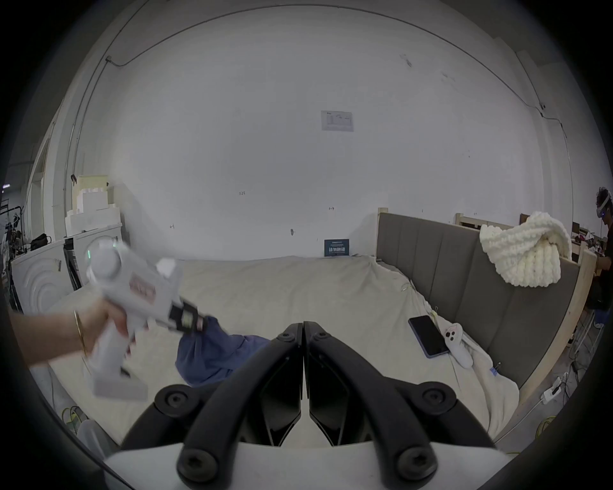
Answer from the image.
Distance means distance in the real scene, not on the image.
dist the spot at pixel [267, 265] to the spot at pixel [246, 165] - 68.7 centimetres
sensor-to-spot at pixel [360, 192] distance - 117.8 centimetres
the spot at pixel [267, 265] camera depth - 106.2 centimetres
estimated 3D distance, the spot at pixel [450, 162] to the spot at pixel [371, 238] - 100.0 centimetres
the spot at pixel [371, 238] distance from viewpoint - 125.0 centimetres
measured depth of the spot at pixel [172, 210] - 116.6 centimetres
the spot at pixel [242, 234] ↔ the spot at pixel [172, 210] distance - 64.7 centimetres
